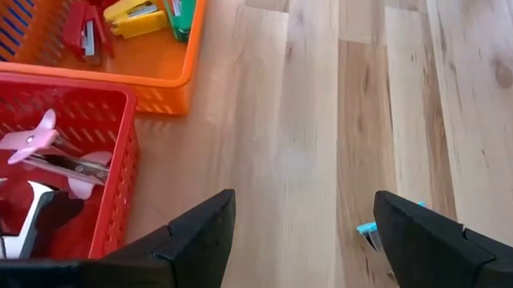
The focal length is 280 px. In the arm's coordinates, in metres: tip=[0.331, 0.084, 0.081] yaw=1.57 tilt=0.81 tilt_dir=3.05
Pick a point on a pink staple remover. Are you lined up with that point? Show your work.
Pink staple remover: pixel (38, 144)
Going straight down, the gripper lands at: (286, 243)
Offset right in the image ≈ -0.125 m
Offset up in the image ≈ 0.034 m
Image right, in the arm's axes = (cos(yaw), sin(yaw)) = (cos(1.57), sin(1.57)) = (0.001, 1.000)
Image up, in the arm's axes = (-sin(yaw), cos(yaw)) = (-1.000, 0.001)
Move = offset right × image right + offset up × image up = -0.125 × (0.001, 1.000) + 0.034 × (-1.000, 0.001) = (-0.034, -0.125) m
Goal = tip + move = (0.331, 0.084) + (-0.034, -0.125) = (0.297, -0.041) m
Distance to move = √((-0.034)² + (-0.125)²) = 0.130 m
Lined up (within 0.02 m)? 0.130 ≥ 0.02, so no
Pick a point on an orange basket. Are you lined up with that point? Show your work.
Orange basket: pixel (152, 65)
Going straight down, the gripper lands at: (286, 243)
Offset right in the image ≈ -0.100 m
Offset up in the image ≈ 0.122 m
Image right, in the arm's axes = (cos(yaw), sin(yaw)) = (cos(1.57), sin(1.57)) = (0.001, 1.000)
Image up, in the arm's axes = (-sin(yaw), cos(yaw)) = (-1.000, 0.001)
Move = offset right × image right + offset up × image up = -0.100 × (0.001, 1.000) + 0.122 × (-1.000, 0.001) = (-0.122, -0.100) m
Goal = tip + move = (0.331, 0.084) + (-0.122, -0.100) = (0.209, -0.016) m
Distance to move = √((-0.122)² + (-0.100)²) = 0.158 m
Lined up (within 0.02 m)? 0.158 ≥ 0.02, so no
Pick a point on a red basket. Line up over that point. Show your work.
Red basket: pixel (92, 105)
Going straight down, the gripper lands at: (286, 243)
Offset right in the image ≈ -0.106 m
Offset up in the image ≈ 0.057 m
Image right, in the arm's axes = (cos(yaw), sin(yaw)) = (cos(1.57), sin(1.57)) = (0.001, 1.000)
Image up, in the arm's axes = (-sin(yaw), cos(yaw)) = (-1.000, 0.001)
Move = offset right × image right + offset up × image up = -0.106 × (0.001, 1.000) + 0.057 × (-1.000, 0.001) = (-0.057, -0.106) m
Goal = tip + move = (0.331, 0.084) + (-0.057, -0.106) = (0.274, -0.022) m
Distance to move = √((-0.057)² + (-0.106)²) = 0.120 m
Lined up to begin with (within 0.02 m)? 0.120 ≥ 0.02, so no
